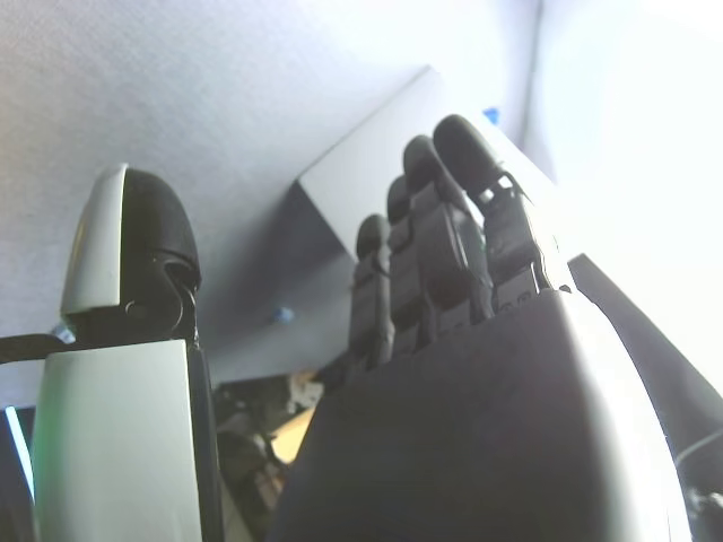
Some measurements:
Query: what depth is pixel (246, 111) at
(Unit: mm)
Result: ~235 millimeters
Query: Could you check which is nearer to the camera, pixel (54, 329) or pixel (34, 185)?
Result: pixel (34, 185)
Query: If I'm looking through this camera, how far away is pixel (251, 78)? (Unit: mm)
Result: ~220 millimeters
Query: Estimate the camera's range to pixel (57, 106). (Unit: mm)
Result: ~173 millimeters
